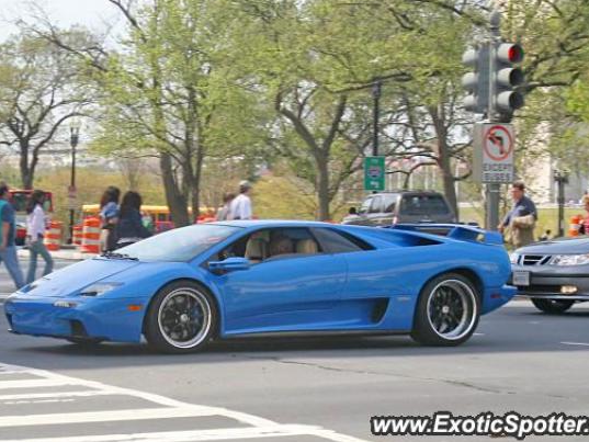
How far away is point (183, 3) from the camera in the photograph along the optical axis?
5555 centimetres

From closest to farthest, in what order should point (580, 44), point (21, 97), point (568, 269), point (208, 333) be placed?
point (208, 333)
point (568, 269)
point (580, 44)
point (21, 97)

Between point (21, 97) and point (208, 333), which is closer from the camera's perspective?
point (208, 333)

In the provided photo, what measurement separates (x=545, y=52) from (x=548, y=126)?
12.3 m

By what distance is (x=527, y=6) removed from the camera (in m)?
36.7

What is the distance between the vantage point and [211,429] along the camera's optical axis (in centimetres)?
868

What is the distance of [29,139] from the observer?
3005 inches

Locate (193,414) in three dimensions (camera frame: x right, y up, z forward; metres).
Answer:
(-0.65, -1.24, 9.32)

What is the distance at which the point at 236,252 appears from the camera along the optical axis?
44.1 ft

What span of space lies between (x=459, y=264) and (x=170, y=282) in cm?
303

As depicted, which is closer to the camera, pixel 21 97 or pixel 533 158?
pixel 533 158

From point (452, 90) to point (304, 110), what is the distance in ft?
54.6

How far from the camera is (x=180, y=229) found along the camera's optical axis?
14.1 meters

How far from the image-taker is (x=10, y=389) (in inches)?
413

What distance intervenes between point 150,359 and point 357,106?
44.8 meters

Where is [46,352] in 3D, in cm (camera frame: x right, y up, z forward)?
(-225, -120, 1319)

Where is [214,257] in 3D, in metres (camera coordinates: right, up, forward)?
(-0.73, -0.33, 13.23)

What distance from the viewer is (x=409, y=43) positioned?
121ft

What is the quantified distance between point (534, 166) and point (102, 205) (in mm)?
41171

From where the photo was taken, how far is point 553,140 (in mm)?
48976

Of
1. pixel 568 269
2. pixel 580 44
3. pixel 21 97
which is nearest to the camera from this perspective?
pixel 568 269

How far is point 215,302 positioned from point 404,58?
81.2 feet

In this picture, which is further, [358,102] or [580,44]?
[358,102]
